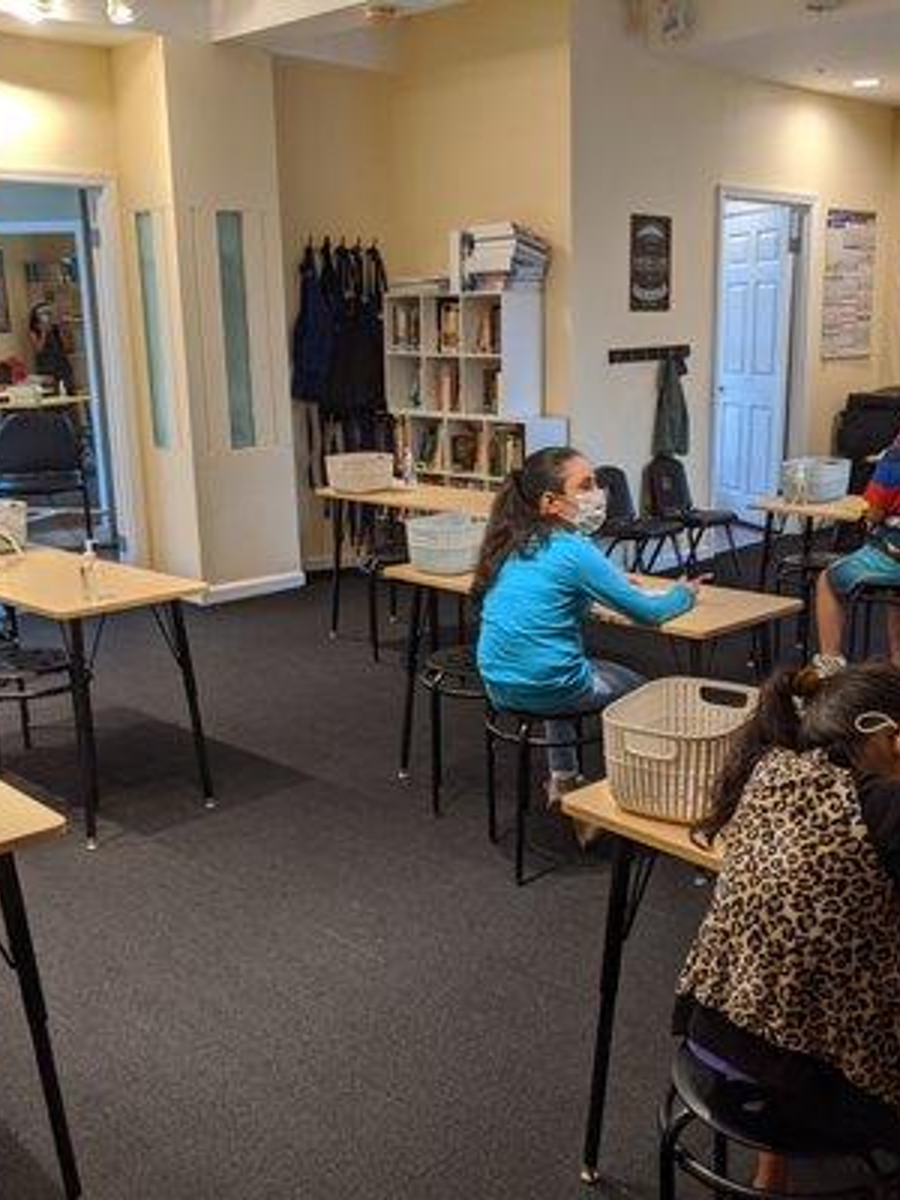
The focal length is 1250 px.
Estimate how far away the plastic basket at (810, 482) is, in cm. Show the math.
Endpoints: (780, 479), (850, 479)
Actual span ≈ 31.6 cm
Span in pixels = 850 - 780 = 70 px
Distance = focal length × actual span / span in pixels = 1250 × 31.6 / 70 = 564.3 cm
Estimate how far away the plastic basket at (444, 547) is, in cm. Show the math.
Endpoints: (405, 533), (484, 533)
Actual span ≈ 27.8 cm
Span in pixels = 484 - 405 = 79 px
Distance = focal length × actual span / span in pixels = 1250 × 27.8 / 79 = 439.9 cm
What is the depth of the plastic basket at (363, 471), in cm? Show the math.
Endpoints: (325, 473), (394, 470)
Actual span ≈ 34.2 cm
Span in pixels = √((394 - 325)² + (473 - 470)²) = 69 px
Distance = focal length × actual span / span in pixels = 1250 × 34.2 / 69 = 619.6 cm
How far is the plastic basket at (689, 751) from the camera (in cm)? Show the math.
Endpoints: (601, 714), (750, 713)
Actual span ≈ 25.1 cm
Span in pixels = √((750 - 601)² + (714 - 713)²) = 149 px
Distance = focal length × actual span / span in pixels = 1250 × 25.1 / 149 = 210.6 cm
